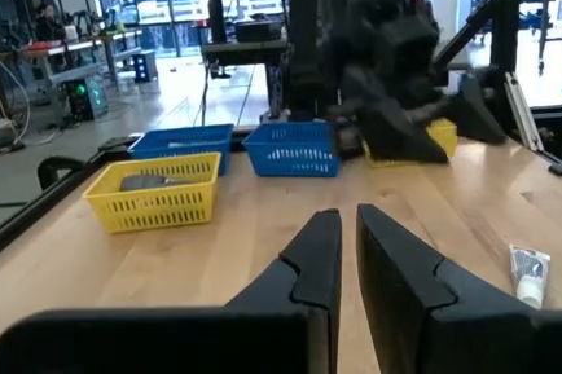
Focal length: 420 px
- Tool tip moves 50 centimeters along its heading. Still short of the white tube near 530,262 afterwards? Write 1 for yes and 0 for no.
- 0
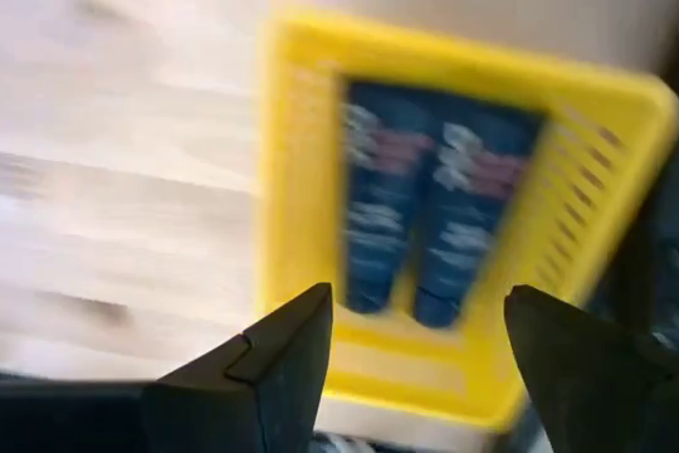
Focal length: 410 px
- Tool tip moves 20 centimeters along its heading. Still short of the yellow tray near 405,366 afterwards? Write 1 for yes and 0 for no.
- 0
